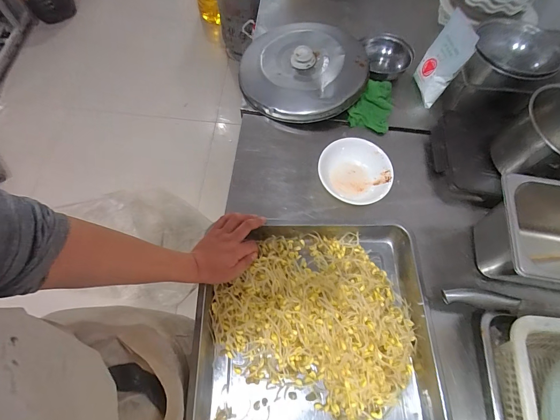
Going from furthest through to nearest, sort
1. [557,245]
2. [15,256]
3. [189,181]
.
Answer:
[189,181]
[557,245]
[15,256]

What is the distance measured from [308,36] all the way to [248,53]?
0.165 meters

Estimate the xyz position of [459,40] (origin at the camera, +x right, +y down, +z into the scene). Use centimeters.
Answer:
(40.8, -38.6, 68.9)

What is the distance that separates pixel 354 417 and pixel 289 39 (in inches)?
32.87

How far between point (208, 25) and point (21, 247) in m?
2.714

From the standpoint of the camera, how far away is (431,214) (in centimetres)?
67.3

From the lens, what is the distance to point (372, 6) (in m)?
1.114

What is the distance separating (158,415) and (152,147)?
1832 mm

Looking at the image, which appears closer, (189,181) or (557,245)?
(557,245)

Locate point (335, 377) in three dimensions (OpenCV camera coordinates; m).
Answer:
(0.091, 0.273, 0.493)

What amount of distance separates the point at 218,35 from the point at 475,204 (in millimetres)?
2396

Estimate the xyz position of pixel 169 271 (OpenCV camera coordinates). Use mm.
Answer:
(-165, 91, 451)

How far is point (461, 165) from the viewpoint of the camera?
0.718 meters

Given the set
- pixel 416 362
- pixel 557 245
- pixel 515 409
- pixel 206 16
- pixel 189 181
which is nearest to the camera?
pixel 515 409

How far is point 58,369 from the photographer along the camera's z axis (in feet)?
0.733

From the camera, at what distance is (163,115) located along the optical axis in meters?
1.830

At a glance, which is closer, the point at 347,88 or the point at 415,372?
the point at 415,372

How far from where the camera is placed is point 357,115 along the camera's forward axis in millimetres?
738

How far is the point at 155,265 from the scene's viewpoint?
17.08 inches

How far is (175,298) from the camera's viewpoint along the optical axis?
133.1 cm

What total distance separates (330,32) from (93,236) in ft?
2.539

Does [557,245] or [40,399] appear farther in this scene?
[557,245]

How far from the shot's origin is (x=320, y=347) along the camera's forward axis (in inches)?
20.16
